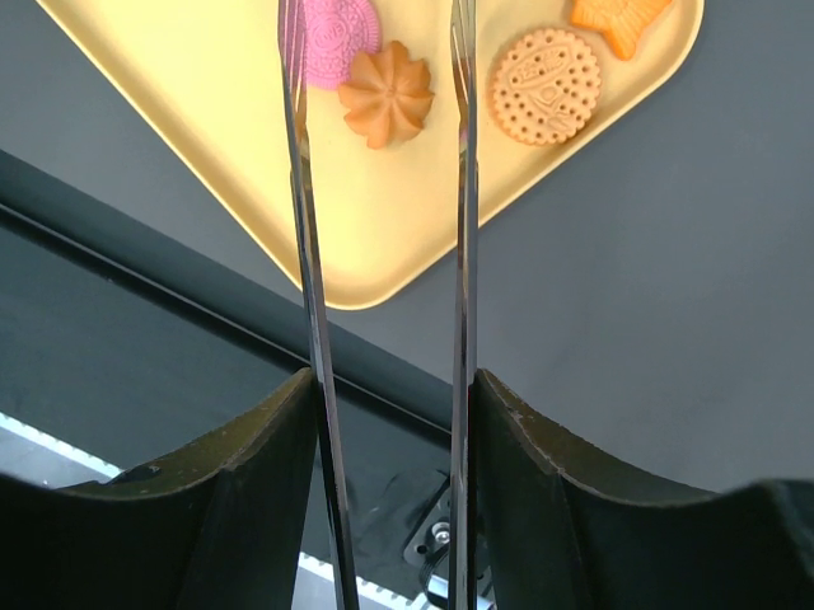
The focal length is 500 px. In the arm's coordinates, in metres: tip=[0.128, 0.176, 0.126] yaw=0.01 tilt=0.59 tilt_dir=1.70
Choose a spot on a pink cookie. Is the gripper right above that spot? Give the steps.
Pink cookie: at (345, 38)
Where the gripper would land: (416, 282)
Offset right in the picture ≈ -0.032 m
Offset up in the picture ≈ 0.113 m
Picture right, in the arm's axes = (cos(yaw), sin(yaw)) = (cos(0.01), sin(0.01)) = (1.000, 0.010)
Picture up, in the arm's axes = (-sin(yaw), cos(yaw)) = (-0.010, 1.000)
Move = offset right × picture right + offset up × picture up = -0.032 × (1.000, 0.010) + 0.113 × (-0.010, 1.000) = (-0.033, 0.113) m
New position = tip + move = (0.128, 0.176) + (-0.033, 0.113) = (0.095, 0.289) m
Length of the move = √((-0.033)² + 0.113²) = 0.118 m
Lined up (within 0.02 m)? 0.118 ≥ 0.02, so no
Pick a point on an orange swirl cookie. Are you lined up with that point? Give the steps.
Orange swirl cookie: at (387, 94)
Where the gripper would land: (416, 282)
Offset right in the picture ≈ -0.012 m
Offset up in the picture ≈ 0.089 m
Picture right, in the arm's axes = (cos(yaw), sin(yaw)) = (cos(0.01), sin(0.01)) = (1.000, 0.010)
Picture up, in the arm's axes = (-sin(yaw), cos(yaw)) = (-0.010, 1.000)
Move = offset right × picture right + offset up × picture up = -0.012 × (1.000, 0.010) + 0.089 × (-0.010, 1.000) = (-0.013, 0.089) m
New position = tip + move = (0.128, 0.176) + (-0.013, 0.089) = (0.115, 0.265) m
Length of the move = √((-0.013)² + 0.089²) = 0.090 m
Lined up (within 0.02 m)? 0.090 ≥ 0.02, so no
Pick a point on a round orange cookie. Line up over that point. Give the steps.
Round orange cookie: at (547, 84)
Where the gripper would land: (416, 282)
Offset right in the picture ≈ 0.057 m
Offset up in the picture ≈ 0.094 m
Picture right, in the arm's axes = (cos(yaw), sin(yaw)) = (cos(0.01), sin(0.01)) = (1.000, 0.010)
Picture up, in the arm's axes = (-sin(yaw), cos(yaw)) = (-0.010, 1.000)
Move = offset right × picture right + offset up × picture up = 0.057 × (1.000, 0.010) + 0.094 × (-0.010, 1.000) = (0.056, 0.095) m
New position = tip + move = (0.128, 0.176) + (0.056, 0.095) = (0.184, 0.271) m
Length of the move = √(0.056² + 0.095²) = 0.110 m
Lined up before the move (within 0.02 m)? 0.110 ≥ 0.02, so no
